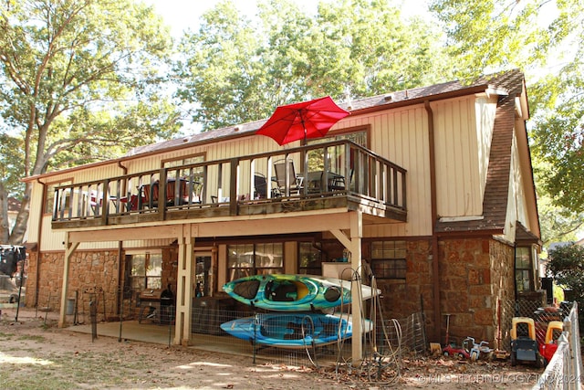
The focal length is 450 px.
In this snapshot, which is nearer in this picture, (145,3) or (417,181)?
(417,181)

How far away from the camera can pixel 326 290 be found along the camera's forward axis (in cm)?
848

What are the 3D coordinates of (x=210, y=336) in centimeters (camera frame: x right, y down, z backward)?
(-199, 344, -1091)

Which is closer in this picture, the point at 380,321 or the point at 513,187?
the point at 380,321

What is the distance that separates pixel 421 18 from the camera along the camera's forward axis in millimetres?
29719

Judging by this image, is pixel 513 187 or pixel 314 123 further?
pixel 513 187

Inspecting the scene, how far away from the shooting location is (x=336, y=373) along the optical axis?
7020 millimetres

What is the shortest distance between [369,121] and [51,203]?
13.8m

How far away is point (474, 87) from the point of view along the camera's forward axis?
9.32 meters

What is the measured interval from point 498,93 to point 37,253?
1710 centimetres

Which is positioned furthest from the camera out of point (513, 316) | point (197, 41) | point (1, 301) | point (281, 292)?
point (197, 41)

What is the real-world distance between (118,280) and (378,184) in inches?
403

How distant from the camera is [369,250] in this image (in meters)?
10.2

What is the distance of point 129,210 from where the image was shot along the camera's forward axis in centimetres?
1113

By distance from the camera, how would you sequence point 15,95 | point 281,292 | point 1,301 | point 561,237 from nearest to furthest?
1. point 281,292
2. point 1,301
3. point 15,95
4. point 561,237

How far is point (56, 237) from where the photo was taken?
17109 millimetres

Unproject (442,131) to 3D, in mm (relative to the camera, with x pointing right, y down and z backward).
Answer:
(3284, -1378, -9805)

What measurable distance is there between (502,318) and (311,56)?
67.4ft

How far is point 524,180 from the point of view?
1480 cm

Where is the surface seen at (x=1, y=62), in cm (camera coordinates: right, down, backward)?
(-1511, -688, -2330)

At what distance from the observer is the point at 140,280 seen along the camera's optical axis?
1476 cm

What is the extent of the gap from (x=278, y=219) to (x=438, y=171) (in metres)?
3.71

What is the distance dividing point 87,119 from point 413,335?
78.4ft
